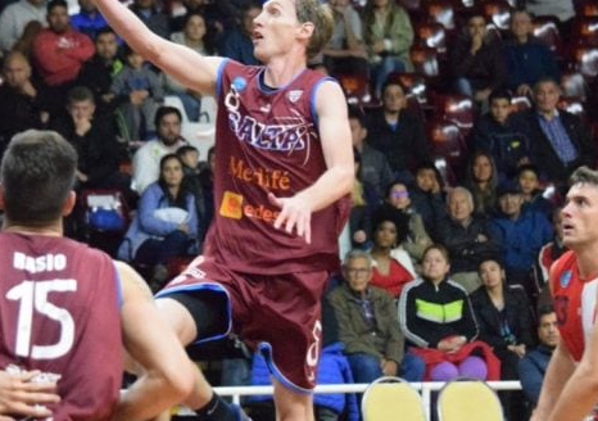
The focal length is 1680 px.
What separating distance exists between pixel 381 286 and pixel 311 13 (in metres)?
6.79

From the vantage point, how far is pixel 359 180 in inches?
612

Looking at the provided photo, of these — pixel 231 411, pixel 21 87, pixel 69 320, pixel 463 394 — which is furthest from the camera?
pixel 21 87

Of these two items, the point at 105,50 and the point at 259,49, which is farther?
the point at 105,50

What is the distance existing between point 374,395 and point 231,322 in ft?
17.8

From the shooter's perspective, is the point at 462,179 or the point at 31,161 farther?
the point at 462,179

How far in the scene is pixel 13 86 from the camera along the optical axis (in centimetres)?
1542

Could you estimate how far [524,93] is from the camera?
17873 mm

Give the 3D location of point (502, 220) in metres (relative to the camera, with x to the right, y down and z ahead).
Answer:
(1.86, 0.09, 15.38)

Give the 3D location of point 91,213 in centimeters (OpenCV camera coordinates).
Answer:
(-175, 3, 1417)

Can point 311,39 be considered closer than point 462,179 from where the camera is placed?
Yes

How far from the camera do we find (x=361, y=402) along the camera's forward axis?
1290 centimetres

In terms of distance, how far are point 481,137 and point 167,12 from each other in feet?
11.7

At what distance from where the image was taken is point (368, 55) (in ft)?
59.6

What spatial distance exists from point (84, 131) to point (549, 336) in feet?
15.0

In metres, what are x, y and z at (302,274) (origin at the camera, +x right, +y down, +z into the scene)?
(0.01, 0.27, 7.25)

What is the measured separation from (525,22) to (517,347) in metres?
5.72

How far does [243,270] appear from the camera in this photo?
23.6 ft

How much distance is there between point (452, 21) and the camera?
760 inches

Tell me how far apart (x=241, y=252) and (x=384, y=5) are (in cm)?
1134

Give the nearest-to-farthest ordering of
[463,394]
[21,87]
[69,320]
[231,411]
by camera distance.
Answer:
[69,320] < [231,411] < [463,394] < [21,87]

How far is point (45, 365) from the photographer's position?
14.6 ft

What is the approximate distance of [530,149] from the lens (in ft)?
55.2
